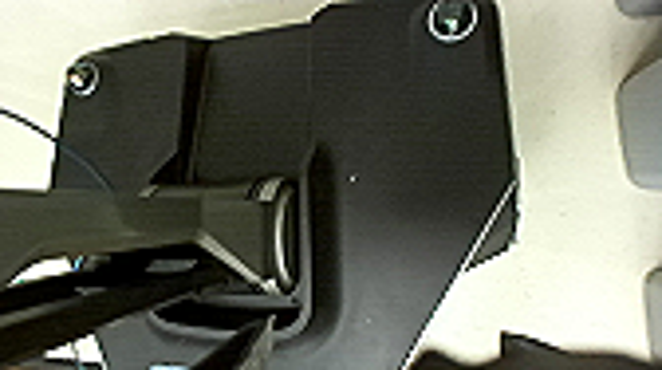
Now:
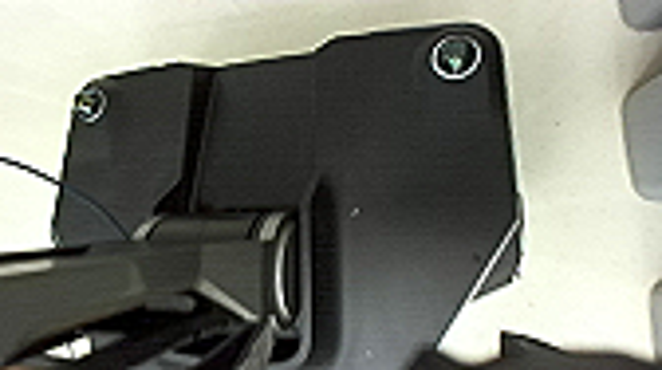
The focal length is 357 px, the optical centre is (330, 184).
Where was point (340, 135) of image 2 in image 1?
[337, 102]
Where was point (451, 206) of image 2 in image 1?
[448, 169]
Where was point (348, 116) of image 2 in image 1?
[345, 82]
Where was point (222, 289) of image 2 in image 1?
[223, 245]
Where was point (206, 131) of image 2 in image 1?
[202, 105]
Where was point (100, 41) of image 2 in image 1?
[90, 23]
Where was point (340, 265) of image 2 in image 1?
[339, 230]
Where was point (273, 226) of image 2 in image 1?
[273, 187]
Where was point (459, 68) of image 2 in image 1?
[455, 29]
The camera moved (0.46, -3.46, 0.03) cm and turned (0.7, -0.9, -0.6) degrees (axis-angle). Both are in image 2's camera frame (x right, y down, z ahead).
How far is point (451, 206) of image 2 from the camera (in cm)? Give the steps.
Same point in image 1: (448, 169)
Lens distortion: small
Without the rotation = (448, 169) rotated by (-0.7, 0.9, 0.6) degrees = (454, 175)
Disparity in y = 175 - 206 = -31 px
Pixels from centre = 175 - 184 = -9 px
Depth = (focal length · move down - pixels from centre · move ahead) / disparity = (357 · (-3.46) - (-9) · 0.03) / (-31) = (-1235.22 - (-0.27)) / (-31) = -1234.95 / (-31) = 39.8 cm
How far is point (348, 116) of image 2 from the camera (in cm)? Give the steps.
Same point in image 1: (345, 82)
Lens distortion: small
Without the rotation = (345, 82) rotated by (-0.7, 0.9, 0.6) degrees = (352, 87)
Disparity in y = 87 - 116 = -29 px
Pixels from centre = 87 - 184 = -97 px
Depth = (focal length · move down - pixels from centre · move ahead) / disparity = (357 · (-3.46) - (-97) · 0.03) / (-29) = (-1235.22 - (-2.91)) / (-29) = -1232.31 / (-29) = 42.5 cm
